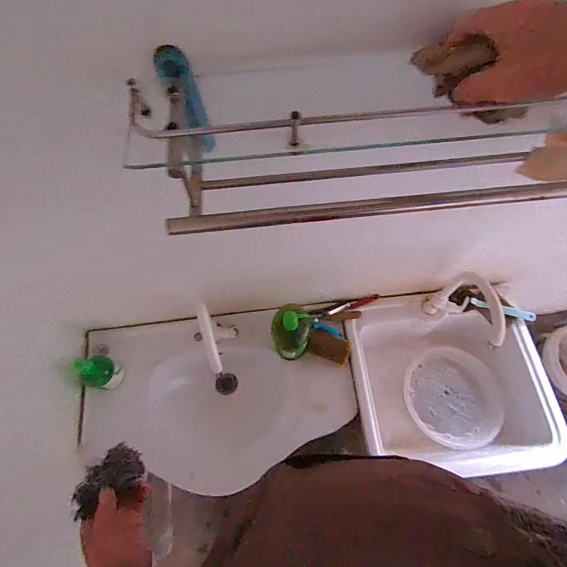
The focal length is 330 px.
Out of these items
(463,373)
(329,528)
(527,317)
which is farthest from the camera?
(463,373)

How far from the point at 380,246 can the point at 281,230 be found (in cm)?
29.6

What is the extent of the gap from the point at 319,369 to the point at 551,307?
1154 mm

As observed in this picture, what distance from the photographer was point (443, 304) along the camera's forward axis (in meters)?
0.926

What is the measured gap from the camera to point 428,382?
1.044 meters

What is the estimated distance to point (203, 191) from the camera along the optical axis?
37.8 cm

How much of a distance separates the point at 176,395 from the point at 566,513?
1628 mm

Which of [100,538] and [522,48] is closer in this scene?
[522,48]

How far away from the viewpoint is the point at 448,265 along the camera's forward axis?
92.2 cm

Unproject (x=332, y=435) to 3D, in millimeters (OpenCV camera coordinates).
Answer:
(128, 397, 895)

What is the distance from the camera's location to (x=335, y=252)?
1.024 m

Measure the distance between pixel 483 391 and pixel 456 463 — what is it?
0.870 ft

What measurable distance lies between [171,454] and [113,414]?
18.9 cm

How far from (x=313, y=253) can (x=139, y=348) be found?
580mm

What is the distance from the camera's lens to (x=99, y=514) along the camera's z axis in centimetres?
37.1

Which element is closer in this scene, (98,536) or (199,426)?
(98,536)

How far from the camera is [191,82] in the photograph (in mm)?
347

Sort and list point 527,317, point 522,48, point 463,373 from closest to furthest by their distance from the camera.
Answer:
1. point 522,48
2. point 527,317
3. point 463,373

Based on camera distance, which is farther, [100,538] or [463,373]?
[463,373]

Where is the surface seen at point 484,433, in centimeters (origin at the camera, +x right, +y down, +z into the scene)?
(57.4, 42.9, 97.5)

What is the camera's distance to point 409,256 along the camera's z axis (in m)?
0.955

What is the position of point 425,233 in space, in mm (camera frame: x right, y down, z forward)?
(390, -139, 919)

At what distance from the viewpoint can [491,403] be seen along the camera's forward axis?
101.5 centimetres
